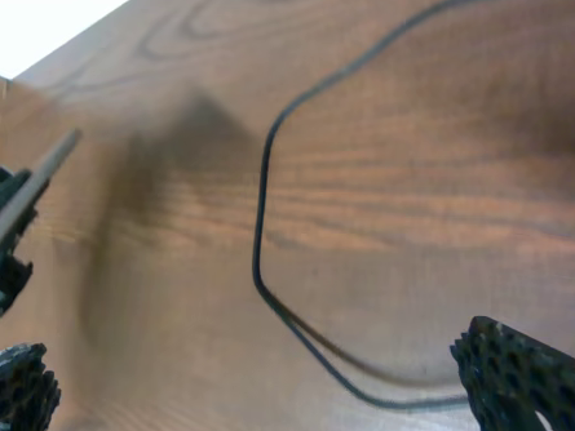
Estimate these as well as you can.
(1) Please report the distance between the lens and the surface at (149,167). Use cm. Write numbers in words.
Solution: forty-four centimetres
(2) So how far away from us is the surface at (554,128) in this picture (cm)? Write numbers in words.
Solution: twenty-three centimetres
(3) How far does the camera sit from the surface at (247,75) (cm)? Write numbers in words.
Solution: thirty-eight centimetres
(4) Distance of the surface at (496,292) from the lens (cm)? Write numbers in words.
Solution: twenty-three centimetres
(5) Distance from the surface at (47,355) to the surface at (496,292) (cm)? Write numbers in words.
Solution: fifty centimetres
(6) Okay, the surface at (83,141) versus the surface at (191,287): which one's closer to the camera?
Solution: the surface at (191,287)
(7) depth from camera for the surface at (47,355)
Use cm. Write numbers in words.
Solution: forty-nine centimetres
